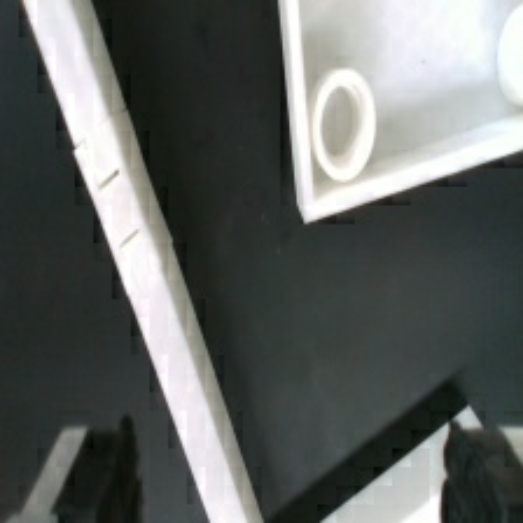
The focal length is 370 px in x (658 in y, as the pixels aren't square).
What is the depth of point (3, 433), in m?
0.24
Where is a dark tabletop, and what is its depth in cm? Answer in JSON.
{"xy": [328, 351], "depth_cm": 24.4}
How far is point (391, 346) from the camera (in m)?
0.25
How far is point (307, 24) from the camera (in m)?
0.21
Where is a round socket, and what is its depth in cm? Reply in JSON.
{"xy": [346, 122], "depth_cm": 21.5}
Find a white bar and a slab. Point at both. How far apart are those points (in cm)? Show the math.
White bar: pixel (141, 257), depth ≈ 19.9 cm
Slab: pixel (421, 94), depth ≈ 21.6 cm
Gap in the image plane ≈ 16.7 cm
Depth gap = 21.6 - 19.9 = 1.7 cm
Distance = √(gap in the image plane² + depth gap²) = √(16.7² + 1.7²) = 16.8 cm
